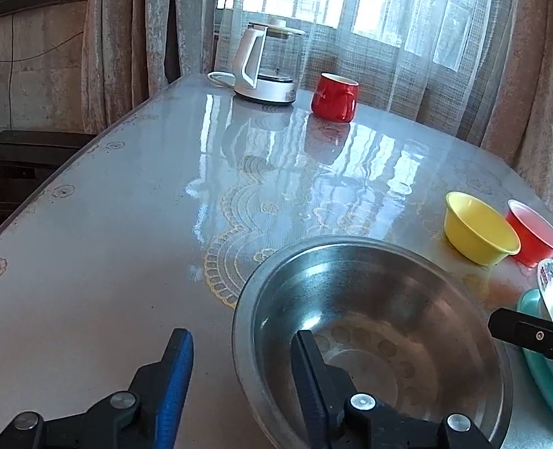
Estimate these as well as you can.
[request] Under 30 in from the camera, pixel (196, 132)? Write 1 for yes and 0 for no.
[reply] 1
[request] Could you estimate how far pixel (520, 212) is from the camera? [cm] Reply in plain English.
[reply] The camera sees pixel (520, 212) at a depth of 41.3 cm.
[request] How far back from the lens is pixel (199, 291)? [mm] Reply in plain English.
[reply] The camera sees pixel (199, 291) at a depth of 228 mm.
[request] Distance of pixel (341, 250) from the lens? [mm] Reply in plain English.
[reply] From the viewpoint of this photo, pixel (341, 250) is 220 mm away.
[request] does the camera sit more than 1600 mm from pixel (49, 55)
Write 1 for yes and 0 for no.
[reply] 0
